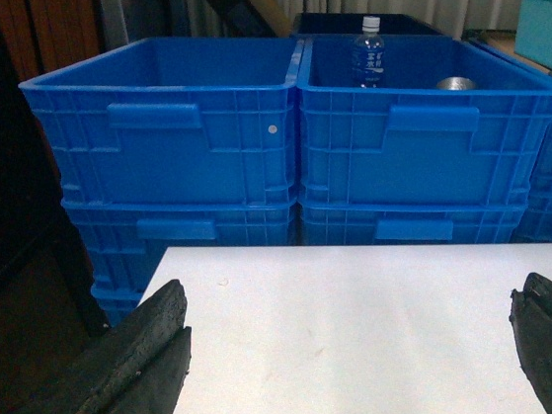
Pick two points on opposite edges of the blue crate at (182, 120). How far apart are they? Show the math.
True size ~ 30.1 cm
Endpoints: (39, 119), (295, 121)
Size in the image = sqrt((295 - 39)**2 + (121 - 119)**2) = 256 px
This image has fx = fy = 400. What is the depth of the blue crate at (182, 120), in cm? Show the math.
Depth = focal length * true size / size in the image = 400 * 30.1 / 256 = 47.0 cm
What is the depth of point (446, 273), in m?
0.496
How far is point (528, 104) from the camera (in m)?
0.462
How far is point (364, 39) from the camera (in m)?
0.738
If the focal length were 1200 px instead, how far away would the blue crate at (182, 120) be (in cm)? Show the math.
Depth = focal length * true size / size in the image = 1200 * 30.1 / 256 = 141.1 cm
